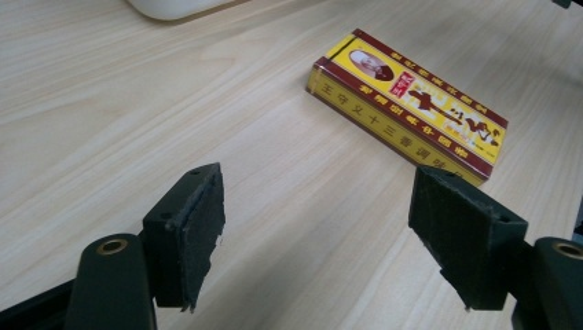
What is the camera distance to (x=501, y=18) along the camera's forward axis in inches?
12.83

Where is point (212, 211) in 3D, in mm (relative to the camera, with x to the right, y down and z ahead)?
(-22, 13, 84)

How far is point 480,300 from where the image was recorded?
0.071 m

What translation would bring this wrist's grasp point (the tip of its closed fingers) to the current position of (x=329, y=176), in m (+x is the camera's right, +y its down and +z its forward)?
(0.012, -0.001, 0.058)

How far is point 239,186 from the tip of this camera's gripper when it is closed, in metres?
0.056

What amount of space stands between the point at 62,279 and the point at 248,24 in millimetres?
197

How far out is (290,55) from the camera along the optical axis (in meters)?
0.219

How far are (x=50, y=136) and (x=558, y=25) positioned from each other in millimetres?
500

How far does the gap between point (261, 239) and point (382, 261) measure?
63mm

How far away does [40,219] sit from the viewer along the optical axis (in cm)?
12.8

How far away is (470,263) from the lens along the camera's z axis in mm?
72

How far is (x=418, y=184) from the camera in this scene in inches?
3.74

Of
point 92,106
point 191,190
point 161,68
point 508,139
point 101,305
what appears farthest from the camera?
point 508,139

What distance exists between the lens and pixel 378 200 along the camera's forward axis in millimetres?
170

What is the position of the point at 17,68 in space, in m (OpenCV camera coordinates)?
(-0.152, -0.054, 0.165)

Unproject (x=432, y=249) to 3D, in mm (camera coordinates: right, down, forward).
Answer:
(42, 25, 88)

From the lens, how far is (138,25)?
7.93 inches

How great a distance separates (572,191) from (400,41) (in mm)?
170

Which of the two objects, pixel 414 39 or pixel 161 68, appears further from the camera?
pixel 414 39

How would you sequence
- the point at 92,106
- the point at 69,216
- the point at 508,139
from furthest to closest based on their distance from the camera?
the point at 508,139, the point at 92,106, the point at 69,216

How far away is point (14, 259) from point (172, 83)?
4.51 inches

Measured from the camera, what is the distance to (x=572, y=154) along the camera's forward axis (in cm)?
22.8

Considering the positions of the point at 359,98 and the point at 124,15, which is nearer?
the point at 359,98

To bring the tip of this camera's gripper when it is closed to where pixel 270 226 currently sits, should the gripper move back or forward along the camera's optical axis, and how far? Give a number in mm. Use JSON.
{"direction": "forward", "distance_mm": 35}

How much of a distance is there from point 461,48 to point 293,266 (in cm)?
25.8

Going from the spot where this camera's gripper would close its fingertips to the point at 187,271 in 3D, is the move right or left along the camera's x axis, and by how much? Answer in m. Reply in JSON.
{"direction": "left", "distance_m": 0.033}

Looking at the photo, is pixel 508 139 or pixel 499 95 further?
pixel 499 95
